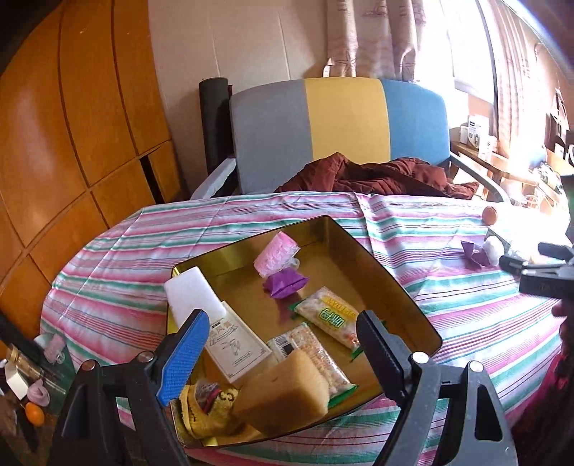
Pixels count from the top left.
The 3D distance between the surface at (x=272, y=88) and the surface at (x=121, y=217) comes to 37.0 inches.
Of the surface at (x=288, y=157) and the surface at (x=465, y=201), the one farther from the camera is the surface at (x=288, y=157).
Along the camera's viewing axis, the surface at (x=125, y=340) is 11.0 inches out.
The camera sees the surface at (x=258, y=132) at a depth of 37.2 inches.
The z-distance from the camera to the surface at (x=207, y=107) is 37.7 inches.
